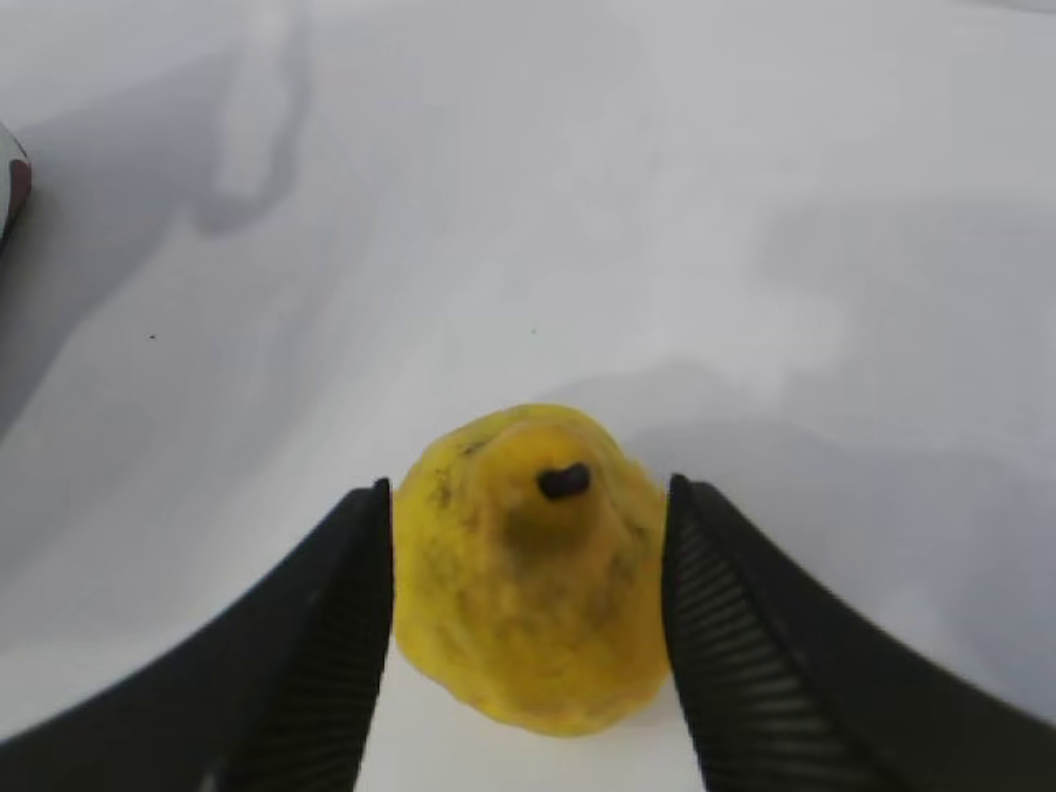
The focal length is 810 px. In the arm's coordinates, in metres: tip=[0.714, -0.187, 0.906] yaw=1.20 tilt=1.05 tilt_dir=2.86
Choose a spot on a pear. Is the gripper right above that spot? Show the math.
Pear: at (532, 578)
Spot straight below the gripper: (549, 614)
Error right in the image ≈ -0.002 m
Error up in the image ≈ 0.005 m
Image right, in the arm's axes = (cos(yaw), sin(yaw)) = (cos(1.20), sin(1.20)) = (0.362, 0.932)
Image up, in the arm's axes = (-sin(yaw), cos(yaw)) = (-0.932, 0.362)
Move = error right × image right + error up × image up = -0.002 × (0.362, 0.932) + 0.005 × (-0.932, 0.362) = (-0.005, 0.000) m
New position = tip + move = (0.714, -0.187) + (-0.005, 0.000) = (0.709, -0.187) m
Distance to move = √((-0.005)² + 0.000²) = 0.005 m
Lined up (within 0.02 m)? 0.005 < 0.02, so yes
